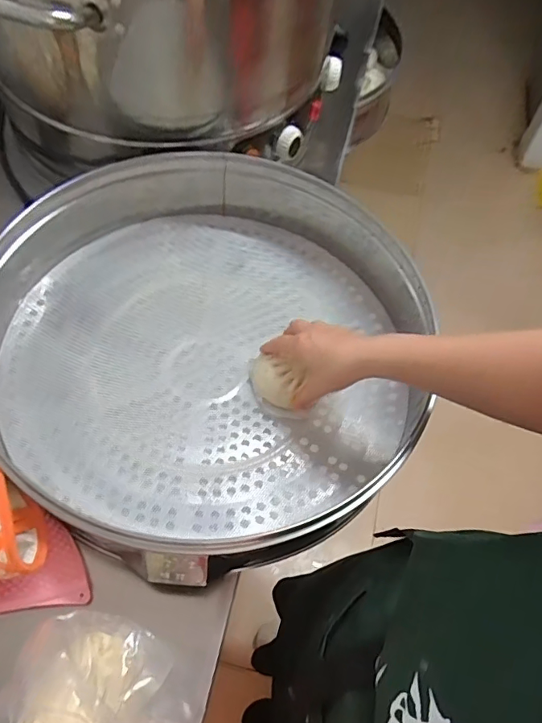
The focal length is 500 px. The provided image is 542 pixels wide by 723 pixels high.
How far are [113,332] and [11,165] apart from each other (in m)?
0.35

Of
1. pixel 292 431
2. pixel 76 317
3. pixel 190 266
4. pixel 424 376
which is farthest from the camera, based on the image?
pixel 190 266

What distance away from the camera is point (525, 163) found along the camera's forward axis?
93.49 inches

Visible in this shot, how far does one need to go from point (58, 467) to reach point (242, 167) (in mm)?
460

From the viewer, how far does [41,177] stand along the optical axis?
808mm

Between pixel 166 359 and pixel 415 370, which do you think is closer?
pixel 415 370

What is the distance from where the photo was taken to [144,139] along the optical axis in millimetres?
743

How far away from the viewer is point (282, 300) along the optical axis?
2.344ft

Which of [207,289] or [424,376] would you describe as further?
[207,289]

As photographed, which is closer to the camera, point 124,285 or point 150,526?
point 150,526

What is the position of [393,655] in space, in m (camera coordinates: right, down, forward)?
(0.071, 0.172, 0.259)

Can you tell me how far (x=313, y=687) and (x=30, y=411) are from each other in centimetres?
43.4

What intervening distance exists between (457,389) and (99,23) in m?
0.53

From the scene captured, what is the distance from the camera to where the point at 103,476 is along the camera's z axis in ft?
1.75

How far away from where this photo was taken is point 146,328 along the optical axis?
0.66 m

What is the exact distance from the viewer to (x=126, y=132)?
0.74 m

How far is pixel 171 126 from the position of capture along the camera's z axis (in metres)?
0.73

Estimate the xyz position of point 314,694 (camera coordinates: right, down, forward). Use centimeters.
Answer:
(3.9, 30.5, 39.5)

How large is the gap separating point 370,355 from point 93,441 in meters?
0.32

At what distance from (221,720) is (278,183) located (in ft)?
3.67

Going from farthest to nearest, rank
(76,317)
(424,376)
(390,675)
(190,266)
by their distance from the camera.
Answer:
1. (190,266)
2. (76,317)
3. (424,376)
4. (390,675)

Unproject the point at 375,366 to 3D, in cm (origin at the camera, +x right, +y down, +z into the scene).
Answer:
(9.9, 1.6, 50.9)

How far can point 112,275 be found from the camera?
699mm
